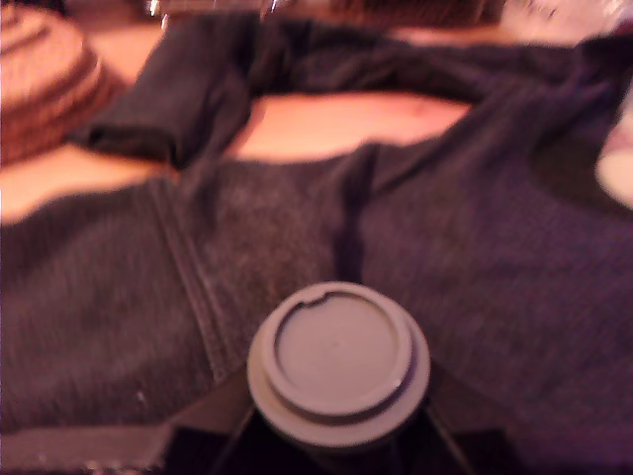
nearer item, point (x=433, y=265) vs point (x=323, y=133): point (x=433, y=265)
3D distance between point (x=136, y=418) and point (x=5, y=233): 10 cm
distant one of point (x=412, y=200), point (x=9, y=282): point (x=412, y=200)
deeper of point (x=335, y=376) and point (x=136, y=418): point (x=136, y=418)
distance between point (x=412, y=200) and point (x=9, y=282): 17 cm
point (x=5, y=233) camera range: 17 cm
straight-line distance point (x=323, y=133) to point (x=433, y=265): 13 cm
